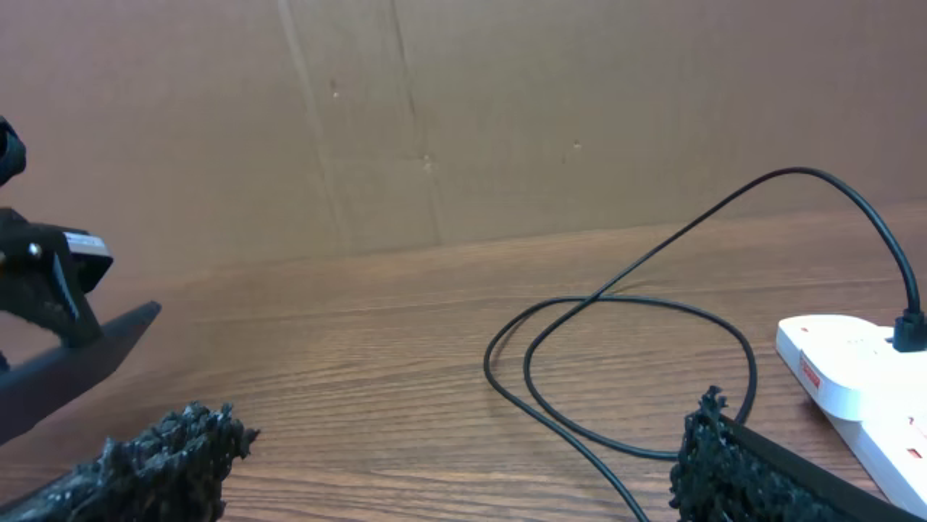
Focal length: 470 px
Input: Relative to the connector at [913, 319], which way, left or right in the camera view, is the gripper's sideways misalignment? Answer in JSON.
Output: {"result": "left"}
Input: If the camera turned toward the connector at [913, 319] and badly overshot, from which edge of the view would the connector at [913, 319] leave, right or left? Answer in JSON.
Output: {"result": "left"}
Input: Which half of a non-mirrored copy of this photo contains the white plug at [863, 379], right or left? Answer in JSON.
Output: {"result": "right"}
